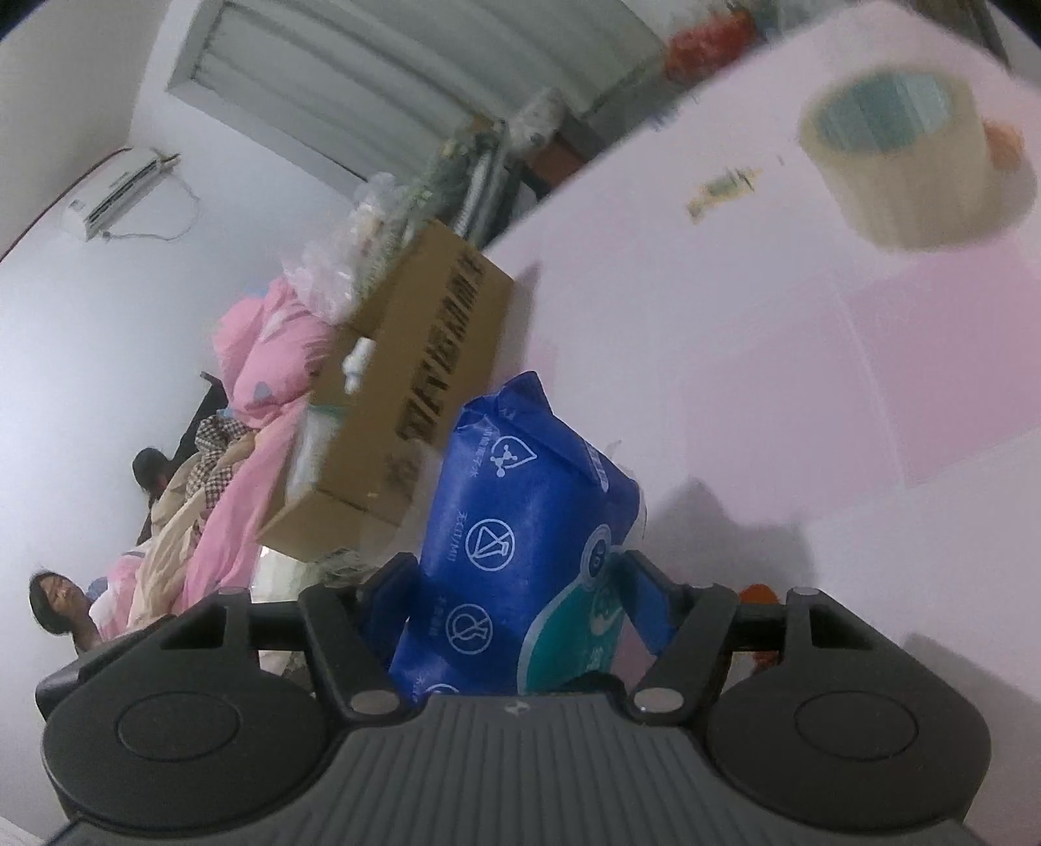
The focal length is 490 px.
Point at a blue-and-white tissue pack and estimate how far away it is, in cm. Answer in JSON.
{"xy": [514, 606], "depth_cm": 11.2}
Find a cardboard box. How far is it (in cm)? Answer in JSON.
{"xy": [431, 318], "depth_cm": 38.3}
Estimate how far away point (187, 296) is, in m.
2.26
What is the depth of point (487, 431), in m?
0.13
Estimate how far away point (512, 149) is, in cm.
110.3
